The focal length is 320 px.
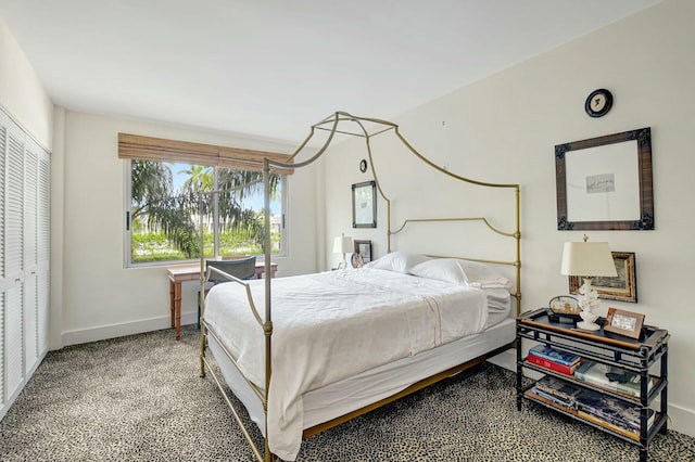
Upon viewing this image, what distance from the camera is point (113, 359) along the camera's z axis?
10.1ft

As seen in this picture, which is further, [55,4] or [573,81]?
[573,81]

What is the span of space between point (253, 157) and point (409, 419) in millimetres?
3814

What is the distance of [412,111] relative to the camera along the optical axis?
3.67 meters

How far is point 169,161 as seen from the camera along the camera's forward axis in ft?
13.2

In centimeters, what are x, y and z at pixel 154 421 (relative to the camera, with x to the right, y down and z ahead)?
(-125, 123, 208)

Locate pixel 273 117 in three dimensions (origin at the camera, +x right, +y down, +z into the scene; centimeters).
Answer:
(-89, -136, 384)

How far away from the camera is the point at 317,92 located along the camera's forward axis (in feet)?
10.5

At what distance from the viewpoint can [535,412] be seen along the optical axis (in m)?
2.13

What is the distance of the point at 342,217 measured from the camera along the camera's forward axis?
4.88 m

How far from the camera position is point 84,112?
353 cm

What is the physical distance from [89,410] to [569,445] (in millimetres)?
3061

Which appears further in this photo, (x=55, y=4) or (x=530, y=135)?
(x=530, y=135)

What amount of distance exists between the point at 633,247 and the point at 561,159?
2.53 feet

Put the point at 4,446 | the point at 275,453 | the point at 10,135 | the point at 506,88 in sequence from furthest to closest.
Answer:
1. the point at 506,88
2. the point at 10,135
3. the point at 4,446
4. the point at 275,453

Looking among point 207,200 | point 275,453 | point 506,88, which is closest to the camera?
point 275,453

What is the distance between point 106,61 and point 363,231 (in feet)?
10.4

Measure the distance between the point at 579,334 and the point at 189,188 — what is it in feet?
14.4

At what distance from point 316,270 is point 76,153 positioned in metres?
3.39

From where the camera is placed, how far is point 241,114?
147 inches

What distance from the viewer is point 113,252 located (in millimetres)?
3707

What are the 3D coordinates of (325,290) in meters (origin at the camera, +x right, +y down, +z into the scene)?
(-0.18, 0.47, 2.56)

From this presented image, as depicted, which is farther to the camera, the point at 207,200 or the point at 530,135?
the point at 207,200
